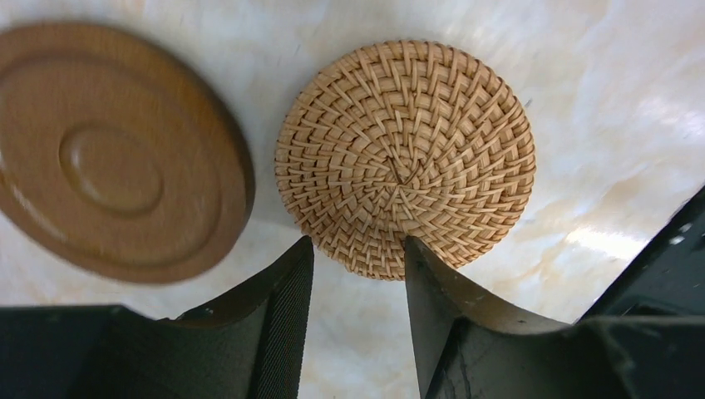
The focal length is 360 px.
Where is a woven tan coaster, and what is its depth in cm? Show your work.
Position in the image: (405, 147)
Opposite edges: (277, 185), (530, 132)
Apparent size = √((530 − 277)² + (185 − 132)²) = 258 px
True size ≈ 9.4 cm
Distance = focal length × true size / apparent size = 360 × 9.4 / 258 = 13.1 cm
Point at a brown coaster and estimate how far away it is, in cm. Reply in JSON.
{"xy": [128, 183], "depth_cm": 14.5}
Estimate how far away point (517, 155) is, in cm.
12.8
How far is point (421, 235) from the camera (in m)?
0.146
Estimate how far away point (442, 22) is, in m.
0.116
